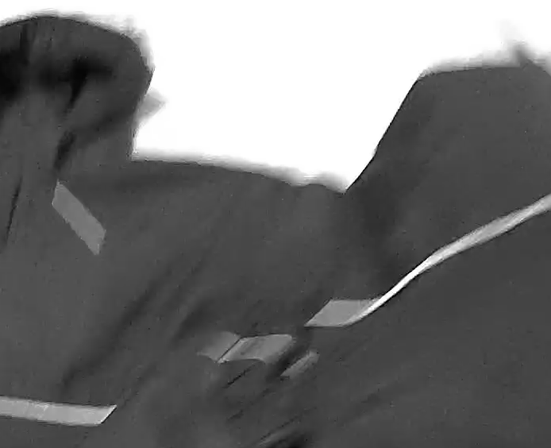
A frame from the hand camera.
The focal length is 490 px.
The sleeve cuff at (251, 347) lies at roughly 20.2 centimeters from the camera.
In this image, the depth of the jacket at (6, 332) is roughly 22.7 centimeters.
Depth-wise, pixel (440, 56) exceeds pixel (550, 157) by 33.9 centimeters.
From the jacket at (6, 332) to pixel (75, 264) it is 5.7 centimeters.
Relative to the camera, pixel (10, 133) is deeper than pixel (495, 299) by 24.0 centimeters.
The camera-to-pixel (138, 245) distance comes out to 27.2 centimeters.
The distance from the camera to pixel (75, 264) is 26.5 centimeters.
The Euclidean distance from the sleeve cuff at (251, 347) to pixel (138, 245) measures 10.5 centimeters.
